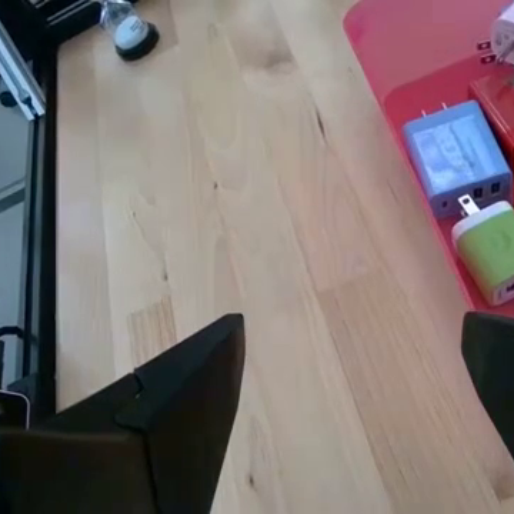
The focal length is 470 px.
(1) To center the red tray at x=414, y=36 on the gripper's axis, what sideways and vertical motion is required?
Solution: Right by 0.053 m; up by 0.084 m
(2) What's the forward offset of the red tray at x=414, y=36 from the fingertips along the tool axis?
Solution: ~0.238 m
